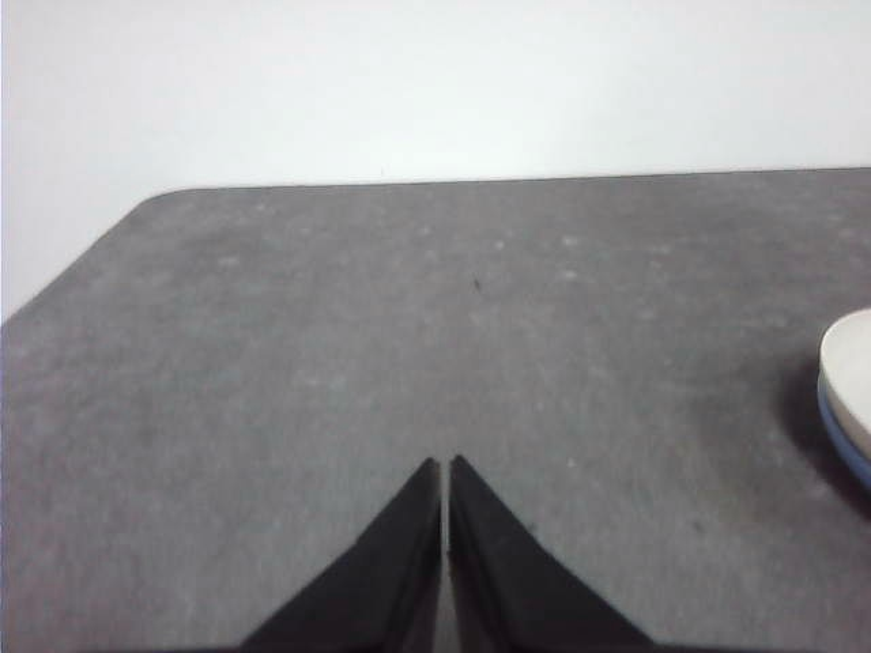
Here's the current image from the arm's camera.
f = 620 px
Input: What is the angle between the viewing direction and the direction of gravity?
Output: 60 degrees
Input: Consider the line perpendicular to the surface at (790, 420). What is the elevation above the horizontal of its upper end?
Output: 90 degrees
